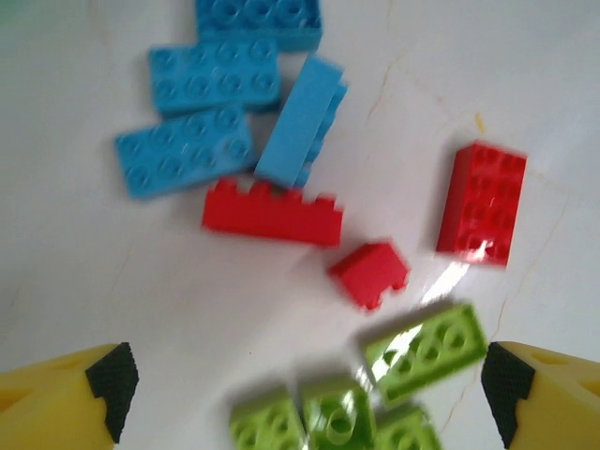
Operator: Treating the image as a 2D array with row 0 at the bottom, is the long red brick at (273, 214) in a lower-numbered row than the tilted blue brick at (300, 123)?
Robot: yes
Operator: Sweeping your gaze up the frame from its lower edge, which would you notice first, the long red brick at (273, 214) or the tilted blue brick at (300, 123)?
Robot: the long red brick
